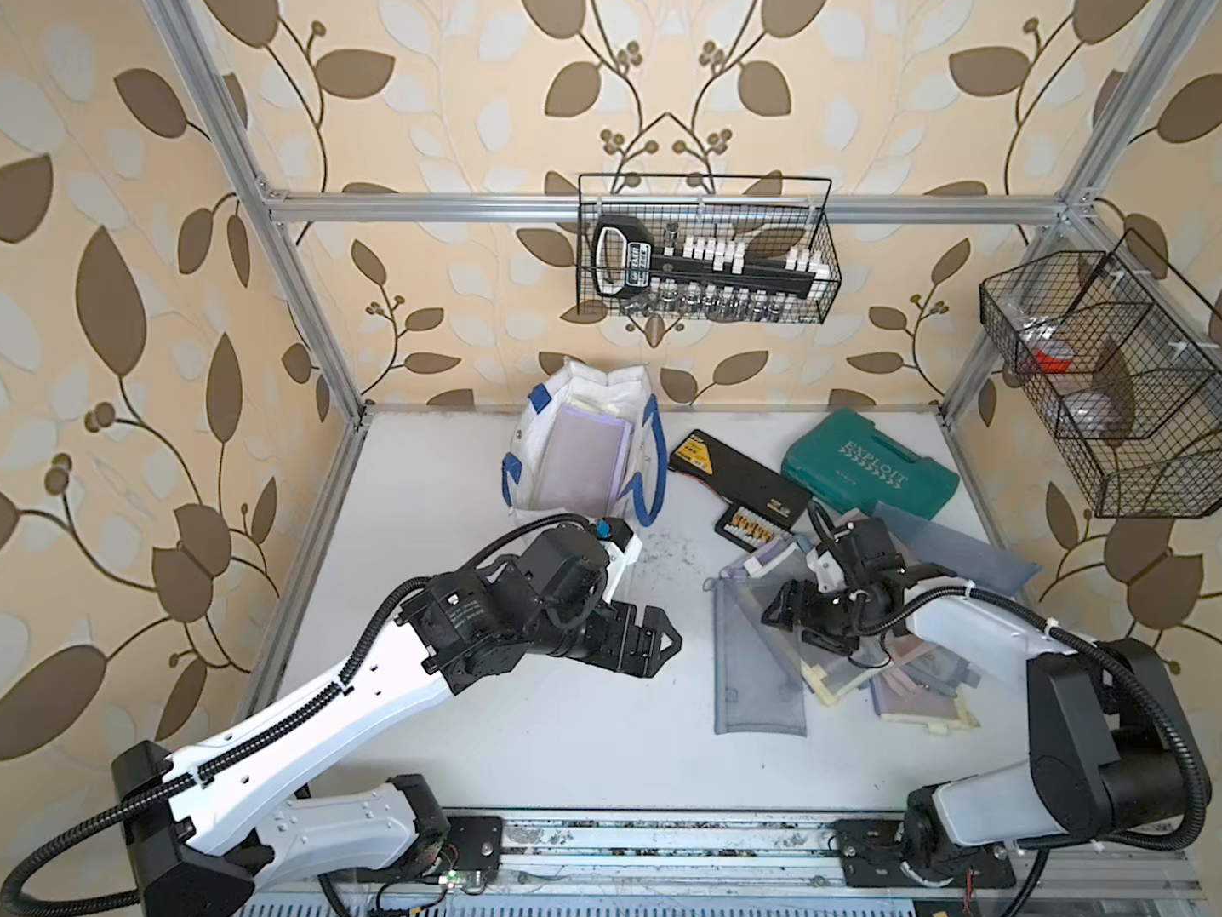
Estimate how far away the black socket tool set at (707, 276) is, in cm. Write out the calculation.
True size ~ 10.5 cm
Edges: (698, 312), (716, 240)
Size in pixels = sqrt((716 - 698)**2 + (312 - 240)**2) = 74 px
Focal length ~ 630 px
Depth = focal length * true size / size in pixels = 630 * 10.5 / 74 = 89.4 cm
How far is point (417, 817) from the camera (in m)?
0.645
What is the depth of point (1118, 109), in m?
0.825
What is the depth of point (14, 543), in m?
0.572
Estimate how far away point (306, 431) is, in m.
1.057
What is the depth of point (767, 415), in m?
1.223
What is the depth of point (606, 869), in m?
0.744
